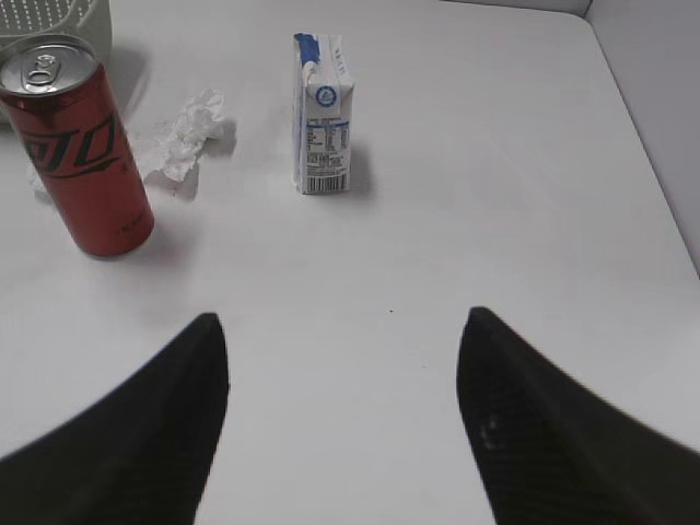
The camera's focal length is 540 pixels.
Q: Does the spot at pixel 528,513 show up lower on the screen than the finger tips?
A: Yes.
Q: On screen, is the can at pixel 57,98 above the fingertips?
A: Yes.
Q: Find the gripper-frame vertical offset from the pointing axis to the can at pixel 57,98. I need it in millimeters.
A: The gripper's vertical error to the can at pixel 57,98, expressed in its own frame, is 26mm up.
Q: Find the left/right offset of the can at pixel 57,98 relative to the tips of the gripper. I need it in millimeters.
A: In the left-right direction, the can at pixel 57,98 is displaced from the claw by 143mm to the left.
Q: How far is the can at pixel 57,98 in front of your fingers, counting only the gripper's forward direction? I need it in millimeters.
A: The gripper's remaining advance to be level with the can at pixel 57,98 is 185mm.
